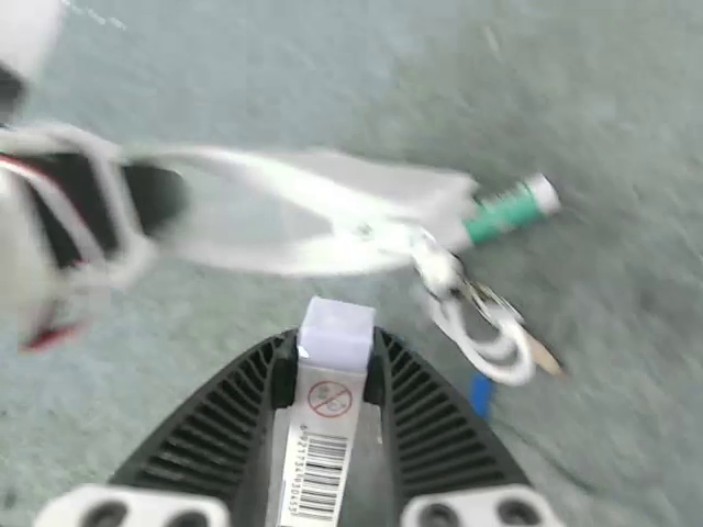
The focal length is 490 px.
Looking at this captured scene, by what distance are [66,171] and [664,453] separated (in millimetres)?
309

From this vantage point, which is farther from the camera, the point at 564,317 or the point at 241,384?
the point at 564,317

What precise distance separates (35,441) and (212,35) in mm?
426

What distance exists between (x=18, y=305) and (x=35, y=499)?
38.5cm

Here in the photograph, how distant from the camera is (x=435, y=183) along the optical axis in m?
0.370

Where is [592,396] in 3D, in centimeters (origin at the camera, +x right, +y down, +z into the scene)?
(13.5, 7.8, 29.2)

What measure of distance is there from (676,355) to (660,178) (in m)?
0.114

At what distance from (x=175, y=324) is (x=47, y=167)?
0.317 metres

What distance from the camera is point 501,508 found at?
7.6cm

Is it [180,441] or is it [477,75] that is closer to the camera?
[180,441]

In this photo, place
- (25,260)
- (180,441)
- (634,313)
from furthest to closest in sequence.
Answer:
(634,313)
(25,260)
(180,441)

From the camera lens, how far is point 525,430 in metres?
0.300

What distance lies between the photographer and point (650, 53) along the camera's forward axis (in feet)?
1.146

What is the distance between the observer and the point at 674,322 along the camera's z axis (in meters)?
0.288

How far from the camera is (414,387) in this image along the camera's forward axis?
0.111m

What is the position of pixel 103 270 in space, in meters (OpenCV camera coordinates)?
(-0.078, 0.002, 0.150)

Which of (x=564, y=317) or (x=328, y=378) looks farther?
(x=564, y=317)

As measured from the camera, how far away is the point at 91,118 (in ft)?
1.791

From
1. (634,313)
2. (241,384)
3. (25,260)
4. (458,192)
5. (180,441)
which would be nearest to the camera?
(180,441)

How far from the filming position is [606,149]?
33.9cm

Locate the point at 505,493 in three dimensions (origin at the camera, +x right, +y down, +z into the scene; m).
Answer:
(0.022, 0.035, 0.077)

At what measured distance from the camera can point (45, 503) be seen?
0.418 metres

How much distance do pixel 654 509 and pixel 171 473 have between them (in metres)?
0.280
